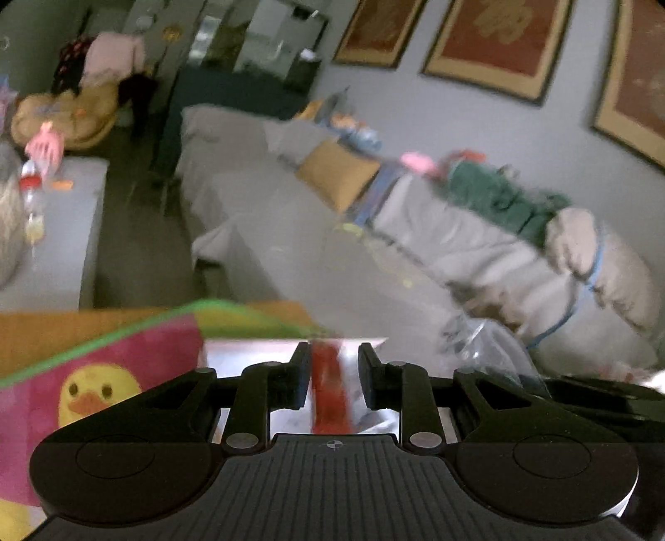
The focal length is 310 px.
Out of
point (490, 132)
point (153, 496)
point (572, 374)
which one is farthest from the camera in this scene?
point (490, 132)

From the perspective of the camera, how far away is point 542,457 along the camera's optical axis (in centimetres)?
4.5

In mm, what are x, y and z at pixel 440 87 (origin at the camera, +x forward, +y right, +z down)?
(1256, 521, -915)

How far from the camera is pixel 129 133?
259.3 centimetres

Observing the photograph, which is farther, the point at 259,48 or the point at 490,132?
the point at 259,48

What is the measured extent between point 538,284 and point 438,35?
1.363m

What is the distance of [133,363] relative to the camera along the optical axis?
24.8 centimetres

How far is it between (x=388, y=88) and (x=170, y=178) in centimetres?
131.9

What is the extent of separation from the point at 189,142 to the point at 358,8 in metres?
1.577

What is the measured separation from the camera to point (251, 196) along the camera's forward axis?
3.445ft

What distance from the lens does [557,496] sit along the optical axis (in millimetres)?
34

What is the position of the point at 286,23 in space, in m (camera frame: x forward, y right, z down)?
(2.016, -0.411, -2.166)

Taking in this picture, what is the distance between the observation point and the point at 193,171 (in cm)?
131.4

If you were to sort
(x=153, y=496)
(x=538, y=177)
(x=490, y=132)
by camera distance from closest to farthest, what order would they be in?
(x=153, y=496) < (x=538, y=177) < (x=490, y=132)

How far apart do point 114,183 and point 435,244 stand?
1.971 meters

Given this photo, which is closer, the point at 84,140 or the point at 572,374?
the point at 572,374

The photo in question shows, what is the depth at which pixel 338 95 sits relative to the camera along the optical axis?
1.719 metres

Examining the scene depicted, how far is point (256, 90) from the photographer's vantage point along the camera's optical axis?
179.4cm

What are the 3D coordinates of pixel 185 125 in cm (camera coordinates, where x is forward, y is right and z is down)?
(158.7, -90.0, -90.9)

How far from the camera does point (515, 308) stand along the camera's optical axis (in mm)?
705

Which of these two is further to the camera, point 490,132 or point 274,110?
point 274,110

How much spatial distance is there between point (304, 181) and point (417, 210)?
1.892 feet

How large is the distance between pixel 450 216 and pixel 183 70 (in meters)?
1.751
